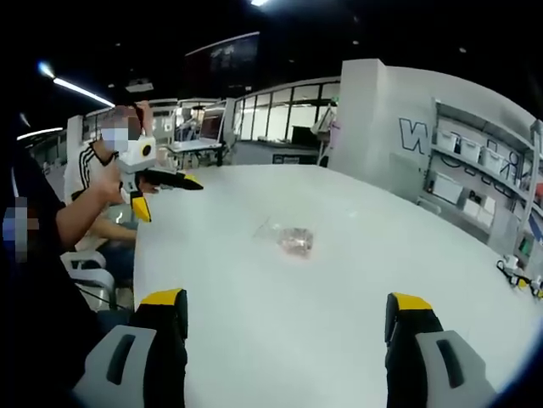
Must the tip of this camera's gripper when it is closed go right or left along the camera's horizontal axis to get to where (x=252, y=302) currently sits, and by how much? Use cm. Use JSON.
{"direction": "left", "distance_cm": 5.3}

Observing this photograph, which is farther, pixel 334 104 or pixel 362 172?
pixel 334 104

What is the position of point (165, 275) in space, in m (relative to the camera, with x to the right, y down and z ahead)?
(-0.189, 0.103, 0.230)

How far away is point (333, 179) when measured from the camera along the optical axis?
3.353ft

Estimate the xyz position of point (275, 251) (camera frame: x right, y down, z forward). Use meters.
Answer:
(-0.014, 0.077, 0.343)

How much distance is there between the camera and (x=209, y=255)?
29.9cm

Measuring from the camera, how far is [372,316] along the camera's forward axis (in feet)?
0.70

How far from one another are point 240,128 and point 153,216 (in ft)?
19.58

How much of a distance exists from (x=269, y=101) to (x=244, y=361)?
549.9cm

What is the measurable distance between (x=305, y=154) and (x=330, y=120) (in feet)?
2.34

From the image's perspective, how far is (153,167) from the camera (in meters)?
0.30

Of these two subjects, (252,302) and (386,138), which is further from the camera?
(386,138)

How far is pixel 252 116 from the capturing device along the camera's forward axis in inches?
200.12

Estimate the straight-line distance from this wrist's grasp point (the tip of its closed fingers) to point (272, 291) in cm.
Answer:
14.0

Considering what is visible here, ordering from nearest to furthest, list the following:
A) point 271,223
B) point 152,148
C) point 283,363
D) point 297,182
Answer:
point 283,363
point 152,148
point 271,223
point 297,182

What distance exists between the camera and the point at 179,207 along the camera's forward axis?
1.452ft

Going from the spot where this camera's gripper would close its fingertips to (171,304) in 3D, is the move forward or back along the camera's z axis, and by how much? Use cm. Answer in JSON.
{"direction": "back", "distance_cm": 5.2}

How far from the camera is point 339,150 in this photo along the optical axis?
2711mm

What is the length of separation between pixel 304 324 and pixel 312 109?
4274 mm

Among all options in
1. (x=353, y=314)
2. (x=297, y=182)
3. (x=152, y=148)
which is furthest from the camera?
(x=297, y=182)

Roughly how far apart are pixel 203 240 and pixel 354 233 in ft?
1.22

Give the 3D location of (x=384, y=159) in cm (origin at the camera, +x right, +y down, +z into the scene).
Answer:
(154.4, -78.6, 230.7)

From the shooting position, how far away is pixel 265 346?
6.53 inches

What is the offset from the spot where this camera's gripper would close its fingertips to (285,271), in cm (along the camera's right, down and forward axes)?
(-0.6, 4.7, 16.7)

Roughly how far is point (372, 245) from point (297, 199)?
304 mm

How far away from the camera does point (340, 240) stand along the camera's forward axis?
40.7cm

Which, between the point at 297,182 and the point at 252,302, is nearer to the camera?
the point at 252,302
